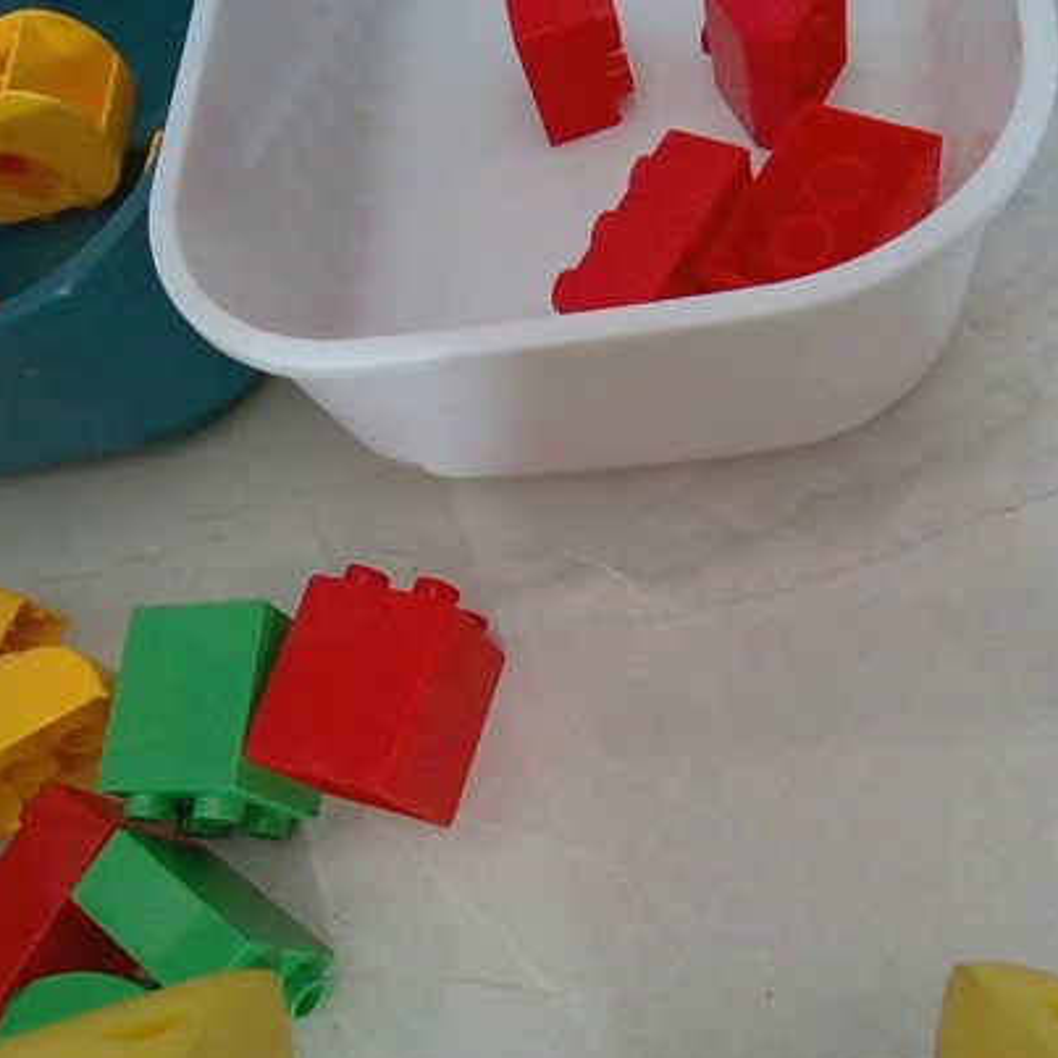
(1) If the green brick at (195, 670)'s image x-coordinate (increasing rightward) were mistakenly reported using the red lego at (381, 683)'s, would the value be too large or too small?
Solution: too large
(2) With a horizontal ruler's zero at the left edge of the photo, which has the larger reading, the red lego at (381, 683) or the green brick at (195, 670)?
Solution: the red lego
